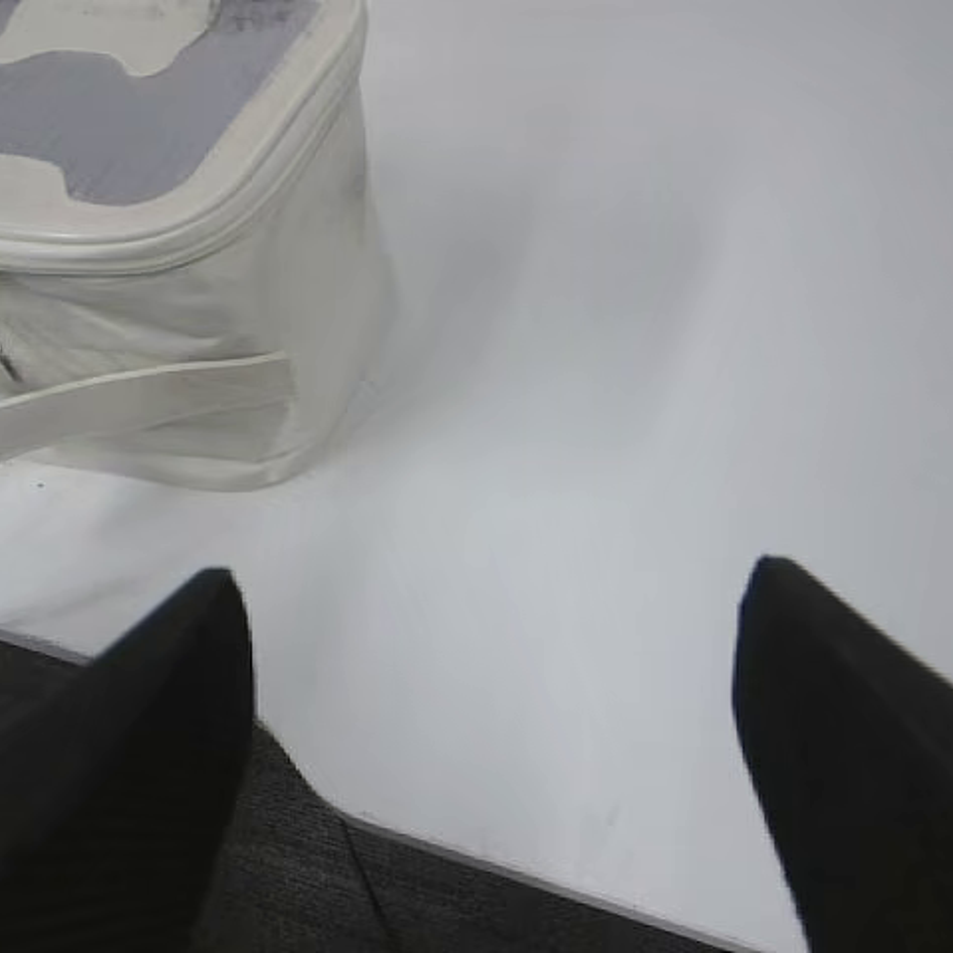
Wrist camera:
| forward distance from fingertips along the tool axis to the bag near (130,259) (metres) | 0.180 |
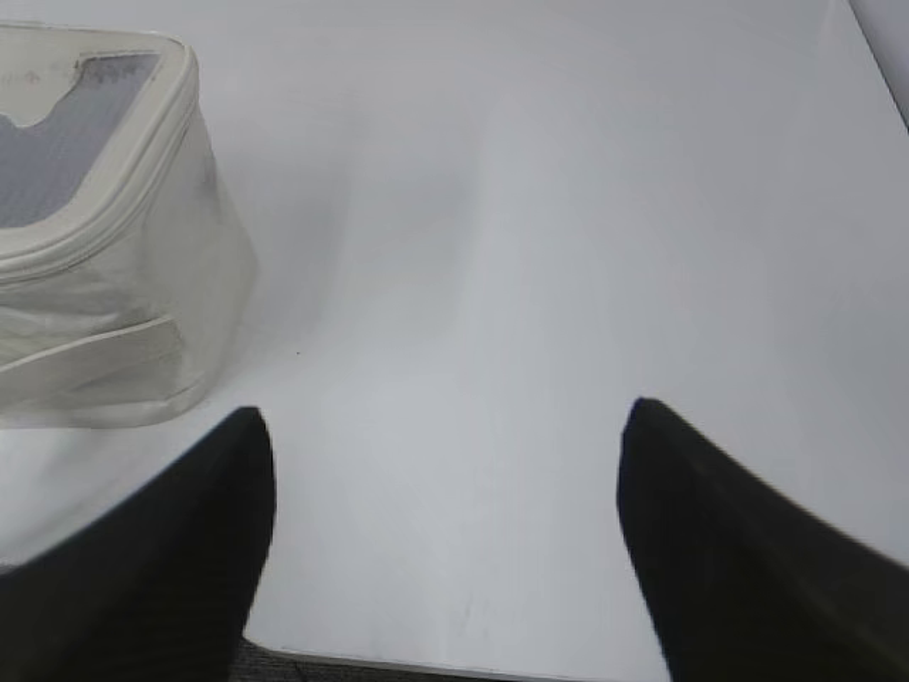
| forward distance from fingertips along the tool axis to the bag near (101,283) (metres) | 0.166 |
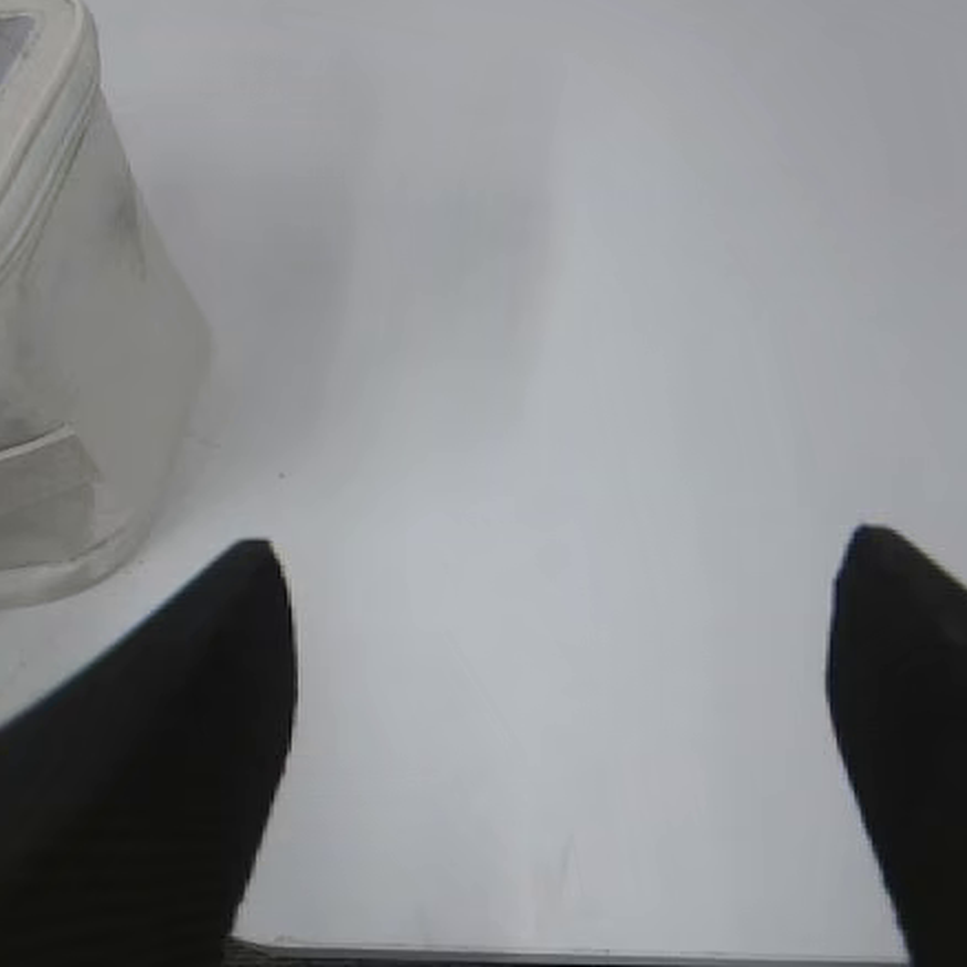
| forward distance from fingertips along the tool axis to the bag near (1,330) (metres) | 0.161 |
